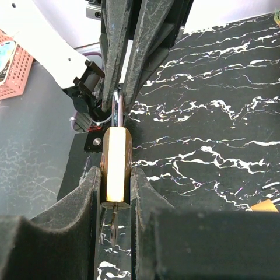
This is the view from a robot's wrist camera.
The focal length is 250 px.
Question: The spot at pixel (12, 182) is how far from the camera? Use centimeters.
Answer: ~62.9 centimeters.

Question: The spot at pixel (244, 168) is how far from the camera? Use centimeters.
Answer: ~43.0 centimeters.

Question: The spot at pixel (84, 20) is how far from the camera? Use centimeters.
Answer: ~75.4 centimeters.

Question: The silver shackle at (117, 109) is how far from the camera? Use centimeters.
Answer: ~14.9 centimeters.

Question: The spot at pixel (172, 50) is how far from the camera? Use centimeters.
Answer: ~65.6 centimeters.

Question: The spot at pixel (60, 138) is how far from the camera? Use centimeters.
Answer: ~64.4 centimeters.

